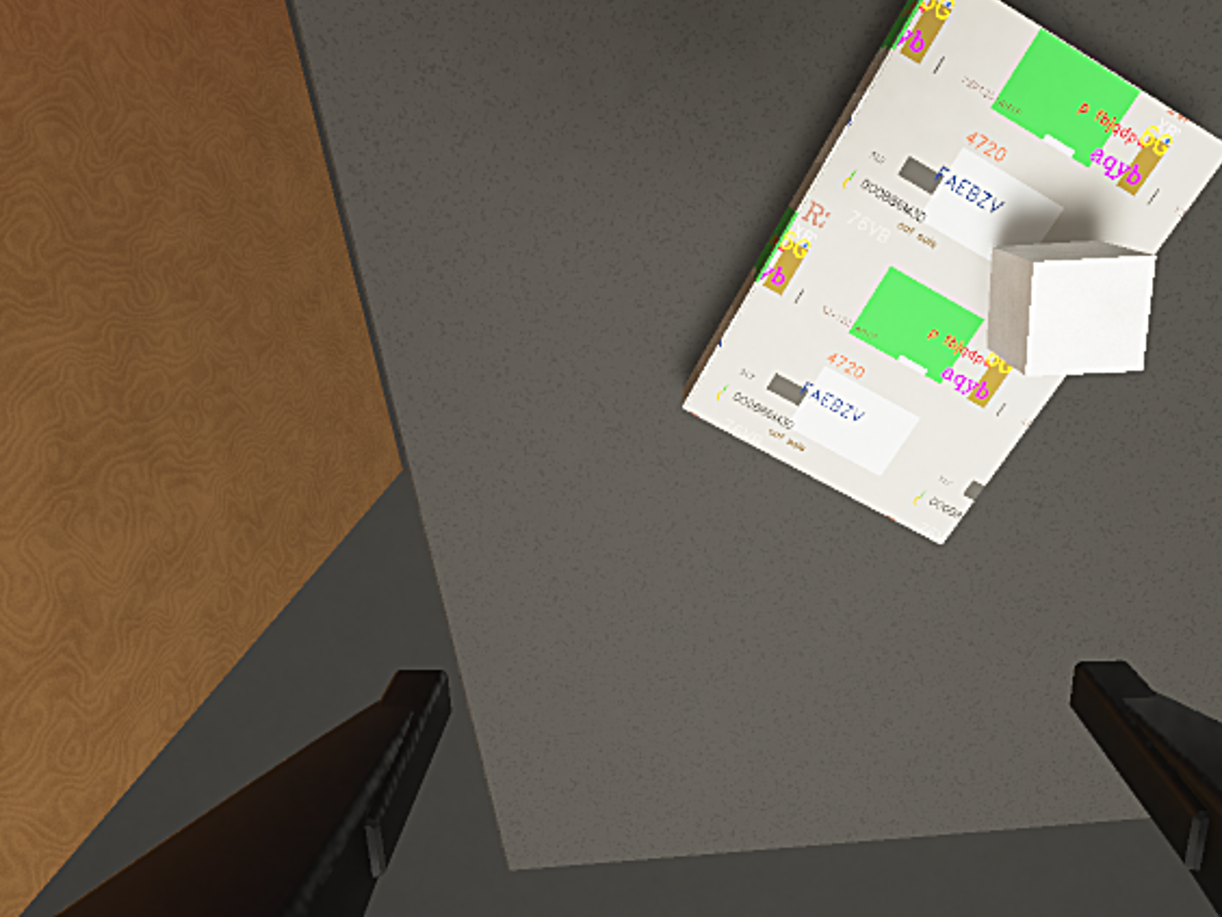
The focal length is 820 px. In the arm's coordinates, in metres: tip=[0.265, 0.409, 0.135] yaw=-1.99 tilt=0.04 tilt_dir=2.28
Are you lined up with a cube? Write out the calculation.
Cube: pixel (1069, 306)
Where the gripper would land: (714, 326)
Offset right in the image ≈ 0.113 m
Offset up in the image ≈ 0.019 m
Image right, in the arm's axes = (cos(yaw), sin(yaw)) = (cos(-1.99), sin(-1.99)) = (-0.407, -0.913)
Image up, in the arm's axes = (-sin(yaw), cos(yaw)) = (0.913, -0.407)
Move = offset right × image right + offset up × image up = 0.113 × (-0.407, -0.913) + 0.019 × (0.913, -0.407) = (-0.029, -0.111) m
New position = tip + move = (0.265, 0.409) + (-0.029, -0.111) = (0.236, 0.298) m
Length of the move = √((-0.029)² + (-0.111)²) = 0.115 m
Lined up (within 0.02 m)? 0.115 ≥ 0.02, so no
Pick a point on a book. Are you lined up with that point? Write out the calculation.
Book: pixel (913, 246)
Where the gripper would land: (714, 326)
Offset right in the image ≈ 0.072 m
Offset up in the image ≈ 0.034 m
Image right, in the arm's axes = (cos(yaw), sin(yaw)) = (cos(-1.99), sin(-1.99)) = (-0.407, -0.913)
Image up, in the arm's axes = (-sin(yaw), cos(yaw)) = (0.913, -0.407)
Move = offset right × image right + offset up × image up = 0.072 × (-0.407, -0.913) + 0.034 × (0.913, -0.407) = (0.002, -0.080) m
New position = tip + move = (0.265, 0.409) + (0.002, -0.080) = (0.267, 0.329) m
Length of the move = √(0.002² + (-0.080)²) = 0.080 m
Lined up (within 0.02 m)? 0.080 ≥ 0.02, so no
